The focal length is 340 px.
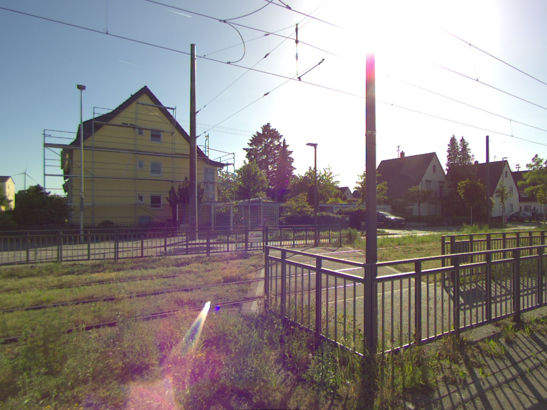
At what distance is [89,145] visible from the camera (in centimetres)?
2628

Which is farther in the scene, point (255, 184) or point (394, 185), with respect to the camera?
point (394, 185)

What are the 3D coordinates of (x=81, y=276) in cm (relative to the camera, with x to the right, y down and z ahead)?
(-469, 167, 816)

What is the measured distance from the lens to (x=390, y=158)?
5194 cm

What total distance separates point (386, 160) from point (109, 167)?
39.9 meters

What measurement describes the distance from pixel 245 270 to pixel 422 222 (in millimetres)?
33406

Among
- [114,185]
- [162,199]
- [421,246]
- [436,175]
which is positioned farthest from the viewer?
[436,175]

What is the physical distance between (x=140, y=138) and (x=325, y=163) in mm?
44581

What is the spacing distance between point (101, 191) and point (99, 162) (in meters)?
2.22

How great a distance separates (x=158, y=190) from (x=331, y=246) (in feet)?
64.2

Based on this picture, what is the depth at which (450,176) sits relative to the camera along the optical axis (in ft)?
152

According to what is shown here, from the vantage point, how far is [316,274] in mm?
8243

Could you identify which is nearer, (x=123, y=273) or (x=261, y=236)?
(x=123, y=273)

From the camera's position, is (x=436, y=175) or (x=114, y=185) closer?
(x=114, y=185)

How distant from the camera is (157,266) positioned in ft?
31.7

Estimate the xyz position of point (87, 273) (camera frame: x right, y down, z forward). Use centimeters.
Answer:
(-482, 171, 869)

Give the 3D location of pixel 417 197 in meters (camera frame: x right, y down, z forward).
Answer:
(16.95, -0.79, 39.62)

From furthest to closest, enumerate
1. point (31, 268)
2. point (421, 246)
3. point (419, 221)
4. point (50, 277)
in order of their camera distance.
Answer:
point (419, 221) → point (421, 246) → point (31, 268) → point (50, 277)

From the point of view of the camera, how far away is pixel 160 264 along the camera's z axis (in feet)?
32.6

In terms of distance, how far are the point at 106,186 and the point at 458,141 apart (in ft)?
141

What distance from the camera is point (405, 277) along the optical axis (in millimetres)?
7731

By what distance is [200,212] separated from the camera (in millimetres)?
31035

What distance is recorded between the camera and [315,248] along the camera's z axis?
13.5 metres
